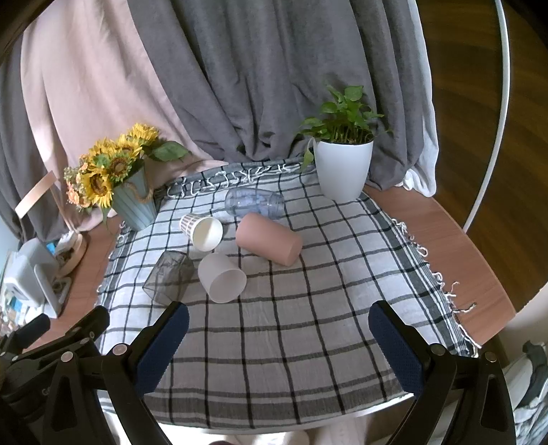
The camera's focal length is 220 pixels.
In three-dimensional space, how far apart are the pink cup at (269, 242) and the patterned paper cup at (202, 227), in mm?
148
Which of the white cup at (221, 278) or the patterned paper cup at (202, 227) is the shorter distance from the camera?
white cup
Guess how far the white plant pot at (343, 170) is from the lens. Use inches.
17.8
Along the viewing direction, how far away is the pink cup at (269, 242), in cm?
37.0
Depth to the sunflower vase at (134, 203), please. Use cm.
48.6
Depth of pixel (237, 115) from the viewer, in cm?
53.3
